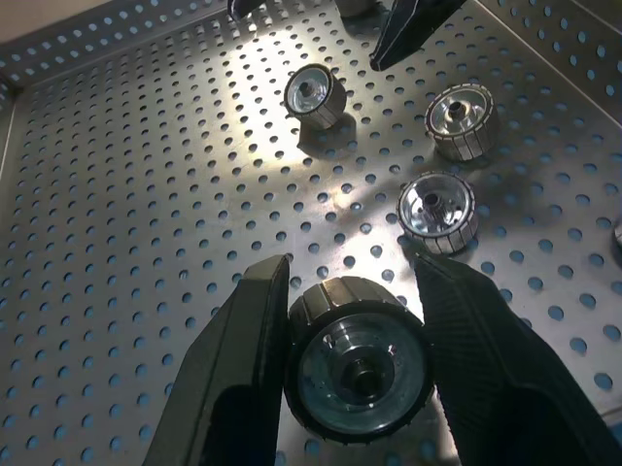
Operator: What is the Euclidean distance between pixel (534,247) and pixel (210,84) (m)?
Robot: They're about 0.255m apart.
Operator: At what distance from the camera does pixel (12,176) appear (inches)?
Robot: About 11.9in.
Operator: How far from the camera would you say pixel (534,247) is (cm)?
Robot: Somewhere near 18.1cm.
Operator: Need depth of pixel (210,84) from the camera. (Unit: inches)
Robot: About 11.8in.
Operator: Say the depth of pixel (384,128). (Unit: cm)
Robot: Close to 23.9cm.
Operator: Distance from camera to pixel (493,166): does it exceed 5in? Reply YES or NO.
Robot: YES
